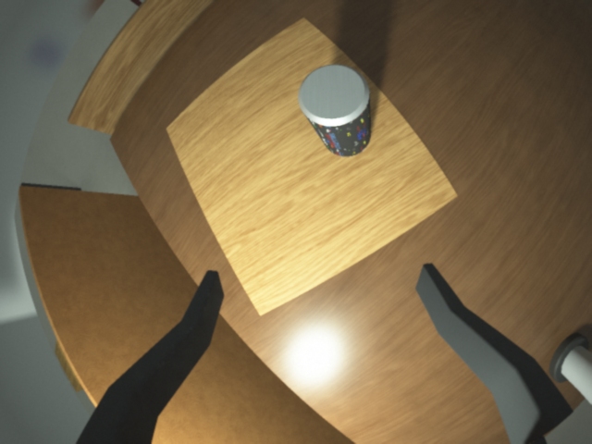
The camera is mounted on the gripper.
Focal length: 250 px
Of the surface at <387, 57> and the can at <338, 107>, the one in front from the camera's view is the can at <338, 107>.
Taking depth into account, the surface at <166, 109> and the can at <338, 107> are 15.2 inches apart.
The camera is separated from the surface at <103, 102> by 17.1 inches.
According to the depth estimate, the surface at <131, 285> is 18.4 inches from the camera.
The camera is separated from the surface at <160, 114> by 16.6 inches.
